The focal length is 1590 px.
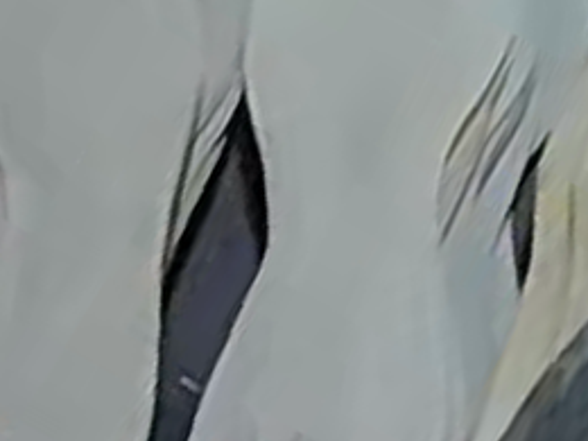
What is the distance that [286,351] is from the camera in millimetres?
493

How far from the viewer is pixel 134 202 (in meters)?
0.534

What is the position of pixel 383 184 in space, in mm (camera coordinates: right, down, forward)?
(29, -12, 518)

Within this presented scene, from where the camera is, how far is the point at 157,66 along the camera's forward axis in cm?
55.2

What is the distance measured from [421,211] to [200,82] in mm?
93

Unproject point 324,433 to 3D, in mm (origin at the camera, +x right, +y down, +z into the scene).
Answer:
(9, 65, 484)

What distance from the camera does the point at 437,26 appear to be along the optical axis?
0.549 m

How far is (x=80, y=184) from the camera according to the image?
53.8cm

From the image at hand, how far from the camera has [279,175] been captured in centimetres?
53.5

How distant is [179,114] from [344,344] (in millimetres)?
109

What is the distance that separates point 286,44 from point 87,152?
0.260ft

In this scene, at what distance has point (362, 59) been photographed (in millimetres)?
550

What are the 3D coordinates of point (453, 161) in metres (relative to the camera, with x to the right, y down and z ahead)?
(0.055, -0.020, 0.540)

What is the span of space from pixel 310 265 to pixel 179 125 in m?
0.076

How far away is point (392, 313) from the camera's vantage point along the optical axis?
1.646 ft

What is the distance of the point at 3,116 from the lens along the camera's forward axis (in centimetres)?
55.8
